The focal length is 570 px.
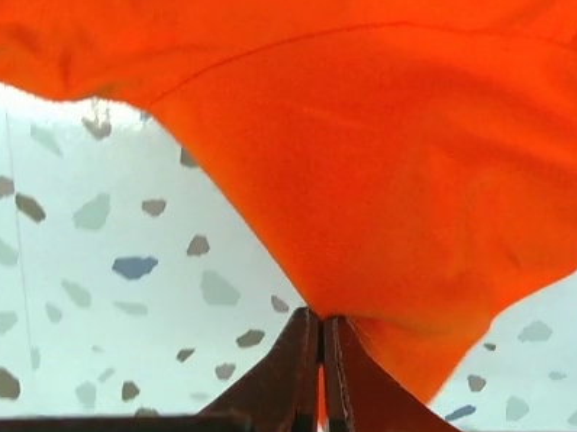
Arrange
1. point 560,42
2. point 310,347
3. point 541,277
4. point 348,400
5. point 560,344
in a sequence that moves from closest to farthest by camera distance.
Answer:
1. point 348,400
2. point 310,347
3. point 560,42
4. point 541,277
5. point 560,344

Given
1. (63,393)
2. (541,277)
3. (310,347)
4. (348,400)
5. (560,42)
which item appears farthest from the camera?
(63,393)

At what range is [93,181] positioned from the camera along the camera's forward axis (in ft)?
0.775

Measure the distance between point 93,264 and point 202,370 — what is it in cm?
7.1

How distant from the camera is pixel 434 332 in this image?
0.218m

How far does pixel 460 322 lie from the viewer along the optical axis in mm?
220

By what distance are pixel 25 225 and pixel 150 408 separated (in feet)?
0.350

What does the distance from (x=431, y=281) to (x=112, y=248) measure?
5.28 inches

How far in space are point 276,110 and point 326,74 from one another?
0.022 m

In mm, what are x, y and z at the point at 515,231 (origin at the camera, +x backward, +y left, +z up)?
(-214, -87, -6)

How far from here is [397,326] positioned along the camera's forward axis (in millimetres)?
214

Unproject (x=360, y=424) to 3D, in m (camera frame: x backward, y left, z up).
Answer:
(-0.072, -0.009, -0.027)

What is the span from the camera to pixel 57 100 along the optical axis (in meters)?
0.219

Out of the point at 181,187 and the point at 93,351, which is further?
the point at 93,351

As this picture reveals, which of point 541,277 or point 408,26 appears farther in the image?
point 541,277

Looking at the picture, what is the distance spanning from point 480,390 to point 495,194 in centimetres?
11.2

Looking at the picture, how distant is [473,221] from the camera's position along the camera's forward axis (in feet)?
0.695

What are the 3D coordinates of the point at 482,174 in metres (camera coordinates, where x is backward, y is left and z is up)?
(-0.207, -0.071, 0.015)

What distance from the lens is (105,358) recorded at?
27.1cm

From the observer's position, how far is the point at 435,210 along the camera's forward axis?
0.208 metres

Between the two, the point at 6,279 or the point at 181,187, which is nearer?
the point at 181,187

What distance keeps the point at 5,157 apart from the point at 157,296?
0.272 ft

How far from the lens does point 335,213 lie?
8.20 inches
